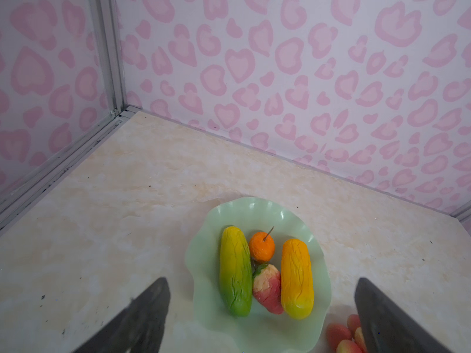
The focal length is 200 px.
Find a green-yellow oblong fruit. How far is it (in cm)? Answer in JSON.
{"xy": [235, 272], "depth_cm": 29.6}
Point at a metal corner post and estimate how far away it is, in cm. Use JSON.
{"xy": [111, 55], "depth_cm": 46.6}
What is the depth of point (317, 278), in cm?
32.7
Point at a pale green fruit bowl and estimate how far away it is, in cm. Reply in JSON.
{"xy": [260, 211], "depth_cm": 38.3}
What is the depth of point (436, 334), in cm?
38.9
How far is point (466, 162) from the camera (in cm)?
61.5
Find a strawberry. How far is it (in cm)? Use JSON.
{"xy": [268, 290], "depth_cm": 29.7}
